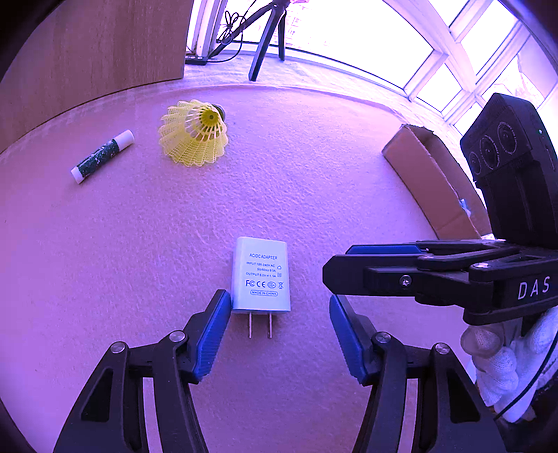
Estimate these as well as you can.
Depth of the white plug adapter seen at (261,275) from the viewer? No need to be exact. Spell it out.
thirteen centimetres
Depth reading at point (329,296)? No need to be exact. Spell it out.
sixteen centimetres
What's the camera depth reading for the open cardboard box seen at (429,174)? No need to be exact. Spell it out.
twenty-three centimetres
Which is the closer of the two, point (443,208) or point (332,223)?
point (332,223)
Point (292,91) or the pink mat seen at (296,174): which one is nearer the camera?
the pink mat seen at (296,174)
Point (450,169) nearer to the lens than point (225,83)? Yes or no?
no
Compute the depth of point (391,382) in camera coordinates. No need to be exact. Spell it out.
five centimetres
